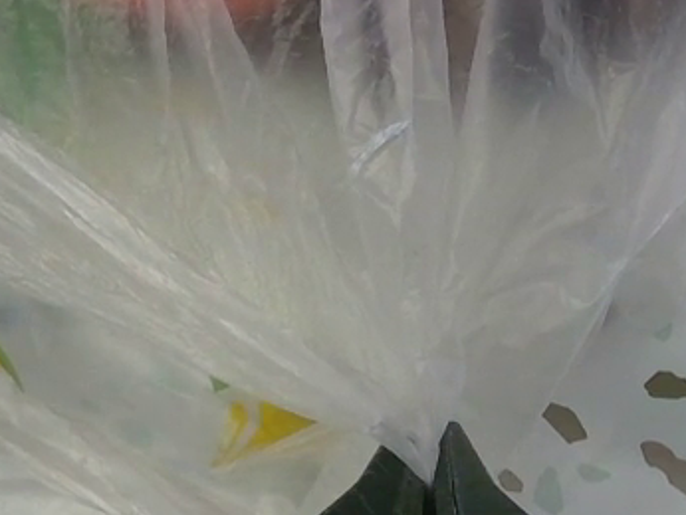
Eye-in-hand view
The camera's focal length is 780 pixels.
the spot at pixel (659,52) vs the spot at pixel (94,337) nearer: The spot at pixel (659,52)
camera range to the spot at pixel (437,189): 21.6 centimetres
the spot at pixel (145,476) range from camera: 28.5 centimetres
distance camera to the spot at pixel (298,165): 23.7 centimetres
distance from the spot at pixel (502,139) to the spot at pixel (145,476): 17.6 centimetres
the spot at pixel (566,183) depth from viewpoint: 20.0 centimetres
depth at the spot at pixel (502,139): 20.6 centimetres
